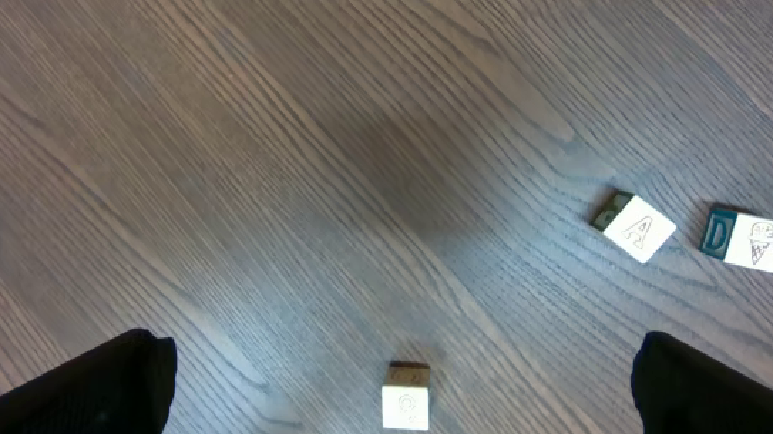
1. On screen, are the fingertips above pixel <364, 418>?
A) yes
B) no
A) yes
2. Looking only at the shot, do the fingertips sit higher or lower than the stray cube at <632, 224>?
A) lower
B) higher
A) lower
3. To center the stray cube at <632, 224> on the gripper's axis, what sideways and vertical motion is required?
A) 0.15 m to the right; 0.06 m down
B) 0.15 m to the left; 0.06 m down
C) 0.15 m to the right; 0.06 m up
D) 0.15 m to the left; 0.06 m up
A) 0.15 m to the right; 0.06 m down
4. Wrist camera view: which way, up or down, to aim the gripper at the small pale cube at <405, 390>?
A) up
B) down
B) down
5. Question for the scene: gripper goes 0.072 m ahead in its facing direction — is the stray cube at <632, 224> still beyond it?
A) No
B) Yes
B) Yes
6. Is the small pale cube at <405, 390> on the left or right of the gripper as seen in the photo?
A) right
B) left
A) right
